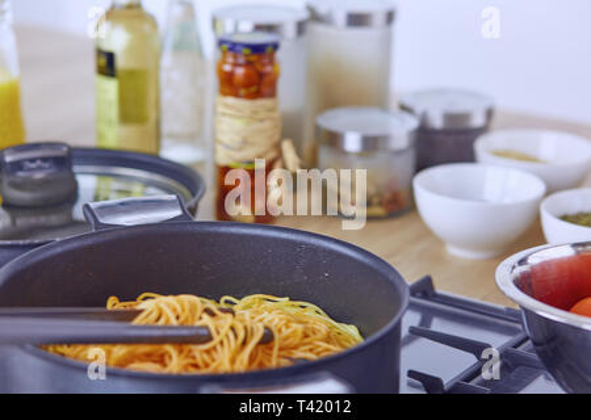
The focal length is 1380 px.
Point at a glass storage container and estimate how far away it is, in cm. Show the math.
Location: (246, 120)
Endpoints: (243, 221), (250, 33)
Apparent size = sqrt((250 - 243)^2 + (221 - 33)^2) = 188 px
Actual size ≈ 18.2 cm
Distance from the camera = focal length * actual size / apparent size = 1380 * 18.2 / 188 = 133.6 cm
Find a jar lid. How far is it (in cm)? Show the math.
Location: (367, 129)
Endpoints: (317, 127), (415, 130)
Apparent size = sqrt((415 - 317)^2 + (130 - 127)^2) = 98 px
Actual size ≈ 9.8 cm
Distance from the camera = focal length * actual size / apparent size = 1380 * 9.8 / 98 = 138.0 cm
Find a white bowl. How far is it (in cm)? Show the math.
Location: (477, 206)
Endpoints: (416, 202), (537, 209)
Apparent size = sqrt((537 - 416)^2 + (209 - 202)^2) = 121 px
Actual size ≈ 11.4 cm
Distance from the camera = focal length * actual size / apparent size = 1380 * 11.4 / 121 = 130.0 cm
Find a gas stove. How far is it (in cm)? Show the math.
Location: (466, 348)
Endpoints: (402, 324), (562, 391)
Apparent size = sqrt((562 - 402)^2 + (391 - 324)^2) = 173 px
Actual size ≈ 13.9 cm
Distance from the camera = focal length * actual size / apparent size = 1380 * 13.9 / 173 = 110.9 cm
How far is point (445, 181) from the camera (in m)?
1.362
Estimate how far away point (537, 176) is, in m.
1.365
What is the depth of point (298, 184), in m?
1.405
